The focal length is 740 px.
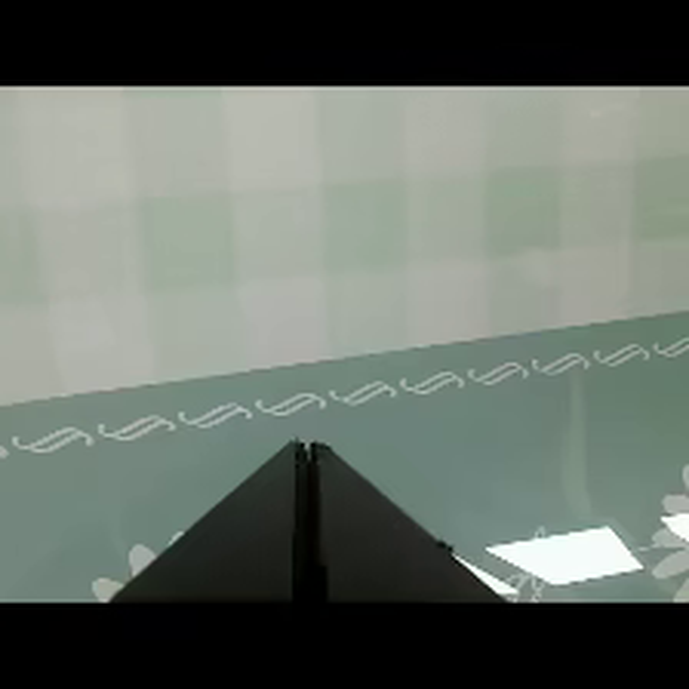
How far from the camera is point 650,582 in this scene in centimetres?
41.8

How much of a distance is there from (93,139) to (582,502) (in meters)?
0.300

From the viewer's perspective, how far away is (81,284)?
30.3 centimetres

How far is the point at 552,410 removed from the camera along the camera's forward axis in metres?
0.377

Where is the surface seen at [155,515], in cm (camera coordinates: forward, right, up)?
(33.5, -7.5, -7.2)

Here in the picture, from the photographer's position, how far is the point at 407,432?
1.176 feet

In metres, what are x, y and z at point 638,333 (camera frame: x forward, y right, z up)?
(0.380, 0.163, 0.012)

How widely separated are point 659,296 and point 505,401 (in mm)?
97

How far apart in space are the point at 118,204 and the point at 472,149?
0.157m

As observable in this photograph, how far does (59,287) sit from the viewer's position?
302 millimetres

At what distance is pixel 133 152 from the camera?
0.296 m

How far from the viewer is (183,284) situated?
0.314 meters

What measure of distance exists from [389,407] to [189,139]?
0.496 feet

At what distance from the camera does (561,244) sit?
35.6cm

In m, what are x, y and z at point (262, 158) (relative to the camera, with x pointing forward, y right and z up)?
(0.310, -0.024, 0.083)

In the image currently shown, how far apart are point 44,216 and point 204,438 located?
0.380ft

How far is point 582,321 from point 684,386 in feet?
0.248

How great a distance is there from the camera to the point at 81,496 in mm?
324
